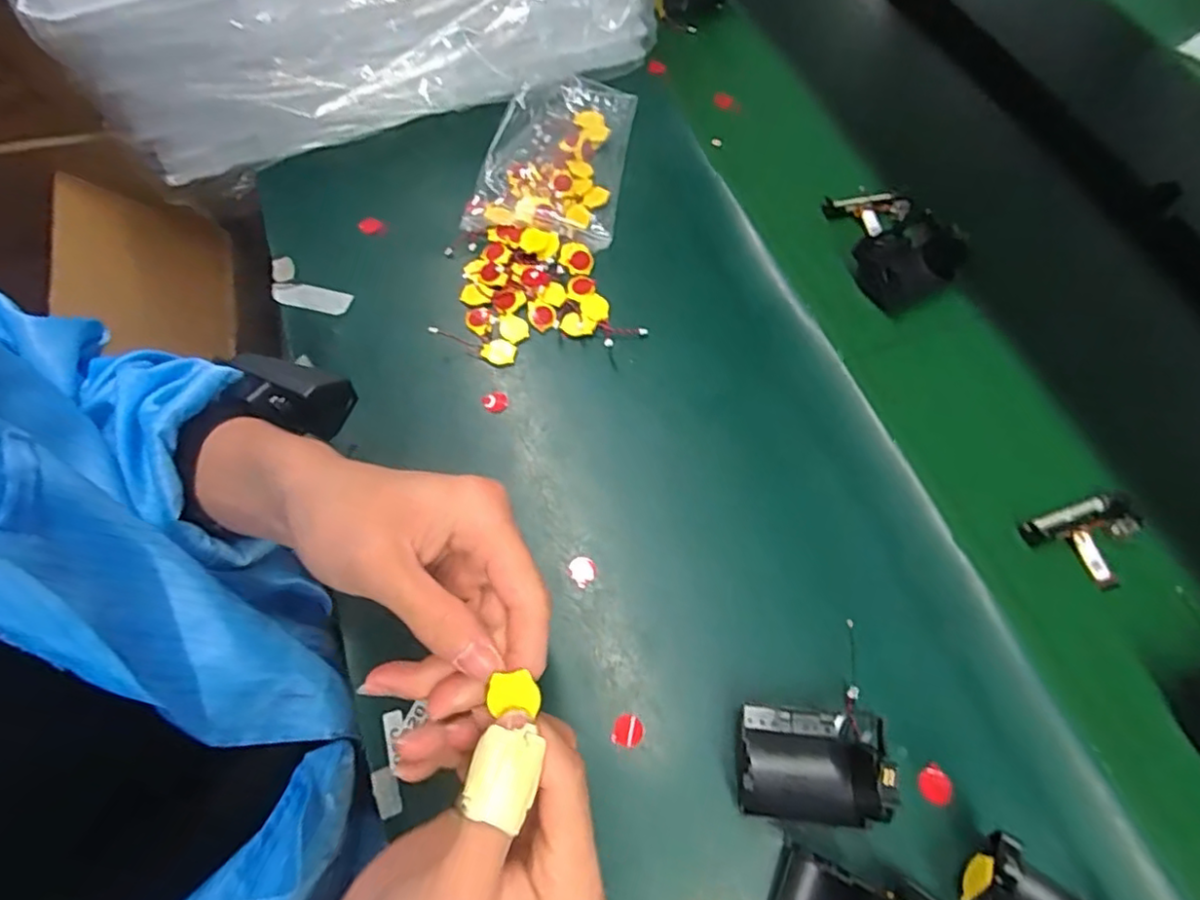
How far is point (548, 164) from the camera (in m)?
0.511
